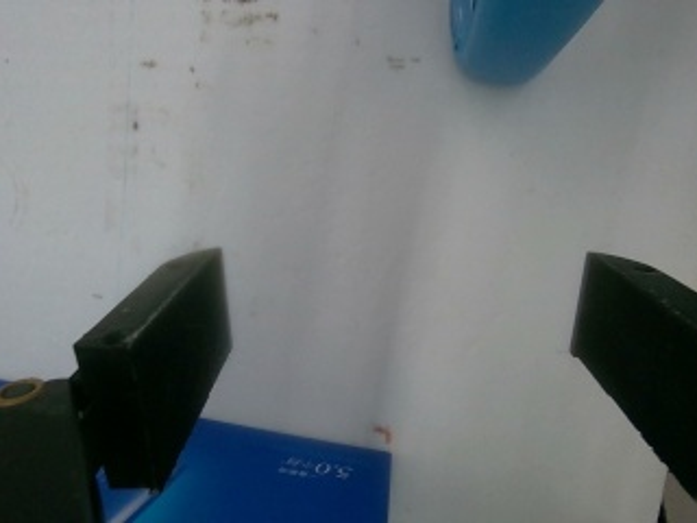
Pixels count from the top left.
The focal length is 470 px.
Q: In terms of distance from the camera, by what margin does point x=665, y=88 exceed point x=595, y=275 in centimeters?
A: 12.3 centimeters.
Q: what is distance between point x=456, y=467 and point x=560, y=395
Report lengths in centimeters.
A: 6.5 centimeters.
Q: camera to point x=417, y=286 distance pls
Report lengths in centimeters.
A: 23.7 centimeters.
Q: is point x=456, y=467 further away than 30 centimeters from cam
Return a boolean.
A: False
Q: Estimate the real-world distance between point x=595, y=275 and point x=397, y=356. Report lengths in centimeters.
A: 15.6 centimeters.
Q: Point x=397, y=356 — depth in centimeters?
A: 24.2 centimeters.
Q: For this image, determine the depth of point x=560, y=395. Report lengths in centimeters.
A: 23.5 centimeters.
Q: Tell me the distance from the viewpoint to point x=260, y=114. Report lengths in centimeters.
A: 23.7 centimeters.
